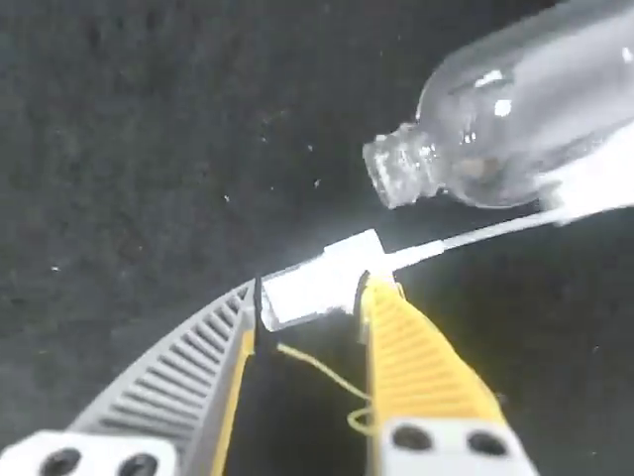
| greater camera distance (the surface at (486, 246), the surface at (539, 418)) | surface at (539, 418) |
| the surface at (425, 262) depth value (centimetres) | 15.4 |
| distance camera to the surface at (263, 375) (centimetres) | 16.1 |
